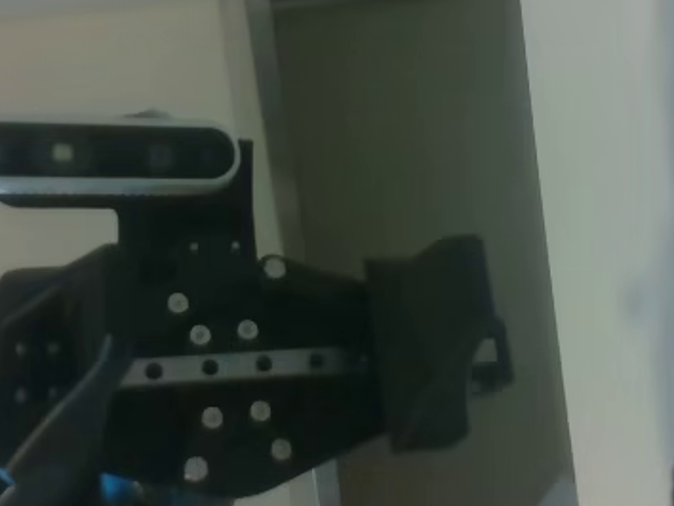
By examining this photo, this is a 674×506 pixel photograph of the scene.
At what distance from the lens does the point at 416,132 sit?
5.082ft

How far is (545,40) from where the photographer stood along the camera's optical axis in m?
0.718

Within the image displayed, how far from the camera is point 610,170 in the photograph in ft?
2.116

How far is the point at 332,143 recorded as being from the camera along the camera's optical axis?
5.038ft

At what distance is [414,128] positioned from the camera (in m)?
1.548

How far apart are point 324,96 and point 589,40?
891 millimetres

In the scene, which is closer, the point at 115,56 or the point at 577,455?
the point at 577,455

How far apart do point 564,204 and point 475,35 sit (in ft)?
2.759

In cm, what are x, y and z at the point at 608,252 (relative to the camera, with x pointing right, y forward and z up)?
(15.6, 66.8, 0.1)

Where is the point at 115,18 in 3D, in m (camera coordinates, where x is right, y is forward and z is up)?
(-0.291, 1.523, 0.309)

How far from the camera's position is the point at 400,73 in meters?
1.527

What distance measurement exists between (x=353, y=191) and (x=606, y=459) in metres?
0.867

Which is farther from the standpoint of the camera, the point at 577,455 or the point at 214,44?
the point at 214,44

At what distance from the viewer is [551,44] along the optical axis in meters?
0.711

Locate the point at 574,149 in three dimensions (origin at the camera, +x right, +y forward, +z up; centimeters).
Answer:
(14.3, 69.8, 6.3)

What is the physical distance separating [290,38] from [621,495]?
0.914m

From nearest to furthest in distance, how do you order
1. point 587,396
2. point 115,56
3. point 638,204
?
point 638,204
point 587,396
point 115,56

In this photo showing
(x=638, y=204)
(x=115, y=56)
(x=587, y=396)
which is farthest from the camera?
(x=115, y=56)

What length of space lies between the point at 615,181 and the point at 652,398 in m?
0.121

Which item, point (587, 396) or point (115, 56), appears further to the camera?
point (115, 56)

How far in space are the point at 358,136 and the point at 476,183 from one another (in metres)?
0.177

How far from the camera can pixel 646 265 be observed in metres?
0.618

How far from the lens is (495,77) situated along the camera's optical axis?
5.073ft
